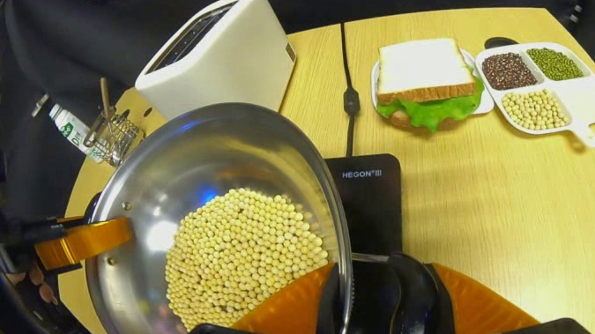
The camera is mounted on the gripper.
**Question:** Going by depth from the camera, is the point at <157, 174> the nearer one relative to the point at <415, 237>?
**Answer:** no

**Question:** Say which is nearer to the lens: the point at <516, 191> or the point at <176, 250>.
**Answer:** the point at <516, 191>

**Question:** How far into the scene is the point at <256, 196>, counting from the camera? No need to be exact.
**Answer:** 26 cm

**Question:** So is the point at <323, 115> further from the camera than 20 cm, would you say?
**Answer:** yes

